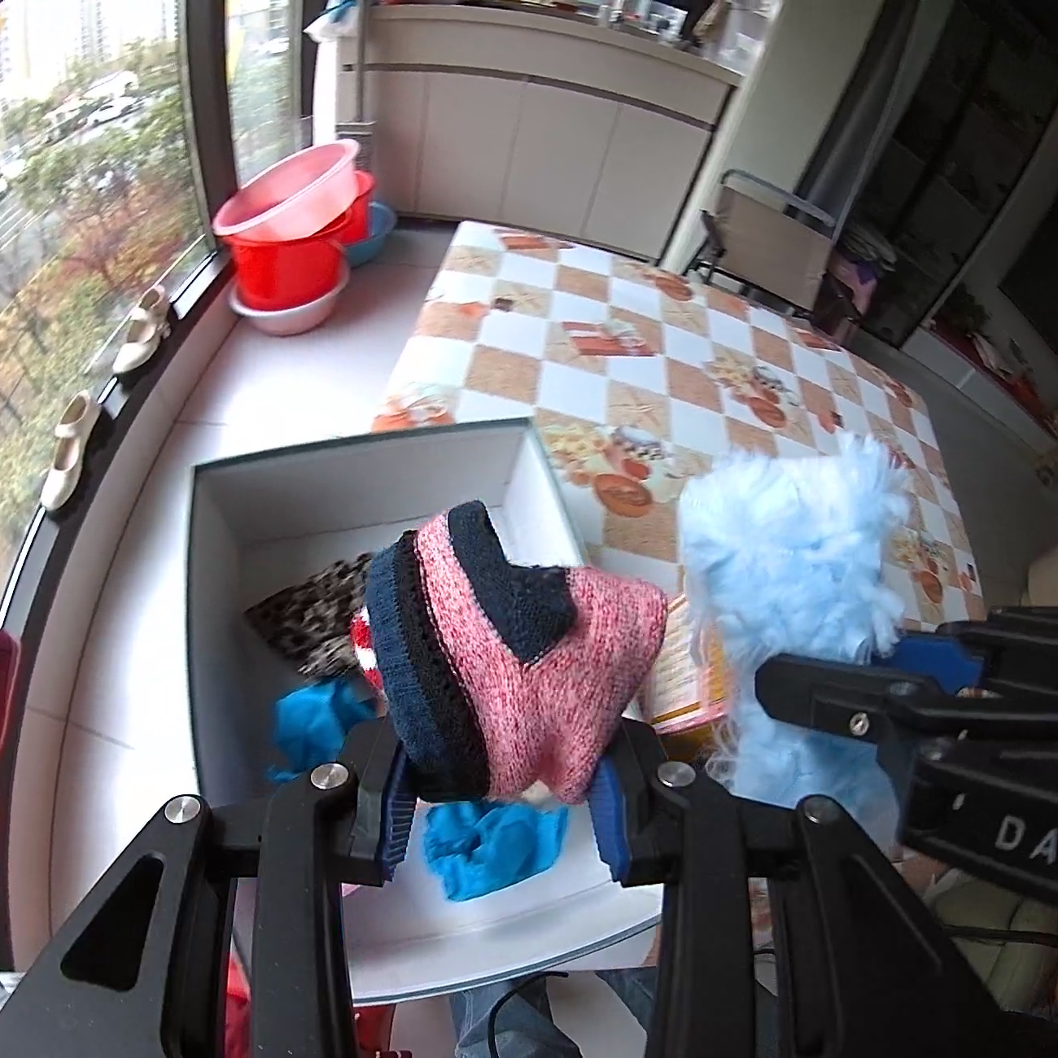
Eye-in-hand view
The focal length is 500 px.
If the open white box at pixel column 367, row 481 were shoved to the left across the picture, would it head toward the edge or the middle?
the edge

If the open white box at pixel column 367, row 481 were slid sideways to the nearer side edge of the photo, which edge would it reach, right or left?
left

